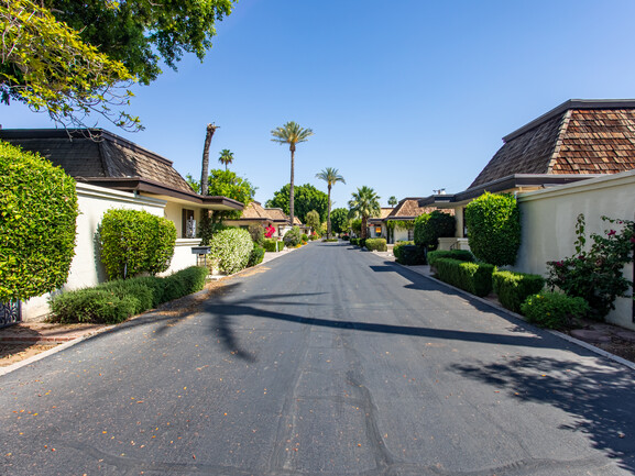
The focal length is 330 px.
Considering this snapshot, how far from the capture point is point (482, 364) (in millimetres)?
4615

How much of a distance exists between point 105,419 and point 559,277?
8311 millimetres

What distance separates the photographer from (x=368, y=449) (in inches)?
111

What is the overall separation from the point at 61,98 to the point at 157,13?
505cm

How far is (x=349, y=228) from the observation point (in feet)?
235

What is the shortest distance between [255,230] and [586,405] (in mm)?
27883

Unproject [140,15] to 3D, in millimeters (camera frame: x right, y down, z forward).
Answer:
(-5816, -7303, 10957)

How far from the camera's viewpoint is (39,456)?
2.77 metres

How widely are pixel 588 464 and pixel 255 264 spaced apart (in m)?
18.8

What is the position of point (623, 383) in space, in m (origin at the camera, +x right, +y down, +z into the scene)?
(3.74, 1.78, 3.97)

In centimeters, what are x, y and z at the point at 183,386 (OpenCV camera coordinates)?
(-162, 180, 403)

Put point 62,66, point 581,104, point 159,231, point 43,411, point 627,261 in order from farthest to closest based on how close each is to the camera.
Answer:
1. point 581,104
2. point 159,231
3. point 62,66
4. point 627,261
5. point 43,411

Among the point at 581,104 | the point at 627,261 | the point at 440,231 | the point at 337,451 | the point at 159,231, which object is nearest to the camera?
the point at 337,451

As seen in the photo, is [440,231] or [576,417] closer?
[576,417]

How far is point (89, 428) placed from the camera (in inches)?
125

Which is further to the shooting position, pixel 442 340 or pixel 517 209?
pixel 517 209

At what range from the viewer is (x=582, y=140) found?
1180cm

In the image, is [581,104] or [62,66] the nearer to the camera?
[62,66]

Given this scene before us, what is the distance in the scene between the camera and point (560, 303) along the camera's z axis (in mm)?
6131

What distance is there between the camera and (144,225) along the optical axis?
343 inches

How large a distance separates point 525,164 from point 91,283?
15.2 meters

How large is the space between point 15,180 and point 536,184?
12.6 metres

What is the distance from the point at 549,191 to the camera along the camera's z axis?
27.0ft
